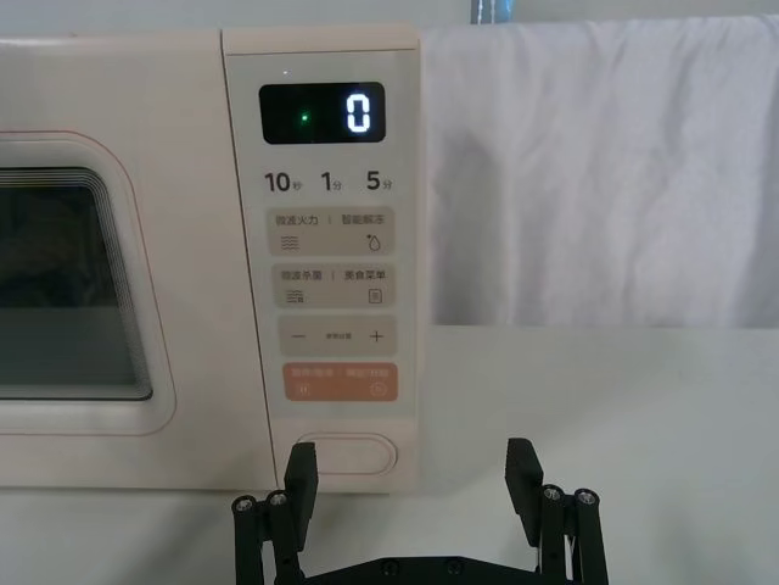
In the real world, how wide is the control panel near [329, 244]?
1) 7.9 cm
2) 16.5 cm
1) 7.9 cm
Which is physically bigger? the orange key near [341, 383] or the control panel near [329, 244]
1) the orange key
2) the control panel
2) the control panel
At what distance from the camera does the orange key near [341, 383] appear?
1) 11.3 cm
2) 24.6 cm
2) 24.6 cm
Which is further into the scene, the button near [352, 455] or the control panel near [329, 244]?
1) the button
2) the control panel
1) the button
